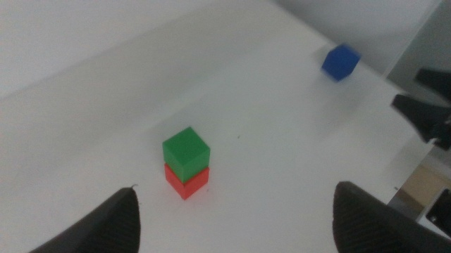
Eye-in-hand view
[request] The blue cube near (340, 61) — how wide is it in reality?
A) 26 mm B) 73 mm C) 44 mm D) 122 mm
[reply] B)
